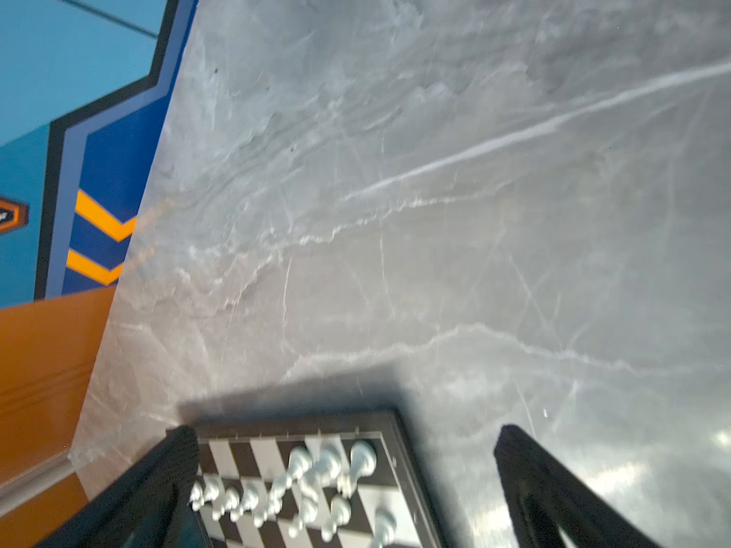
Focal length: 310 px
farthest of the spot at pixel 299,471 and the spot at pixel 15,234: spot at pixel 15,234
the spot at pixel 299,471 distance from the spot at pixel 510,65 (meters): 0.27
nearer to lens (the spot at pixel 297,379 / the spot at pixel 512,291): spot at pixel 512,291
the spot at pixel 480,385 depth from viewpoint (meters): 0.19
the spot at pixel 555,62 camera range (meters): 0.14
